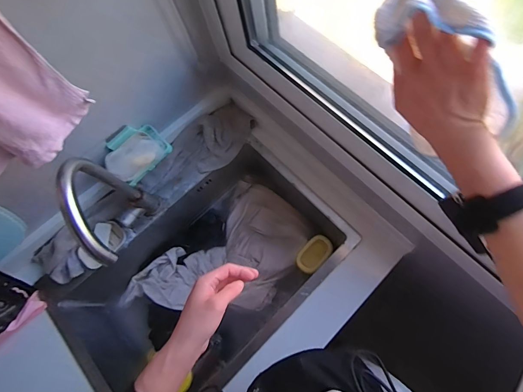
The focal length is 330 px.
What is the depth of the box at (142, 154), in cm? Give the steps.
Opposite edges: (110, 172), (155, 129)
True size ≈ 13.6 cm
Apparent size = sqrt((155 - 110)^2 + (172 - 129)^2) = 62 px
Depth = focal length * true size / apparent size = 330 * 13.6 / 62 = 72.4 cm
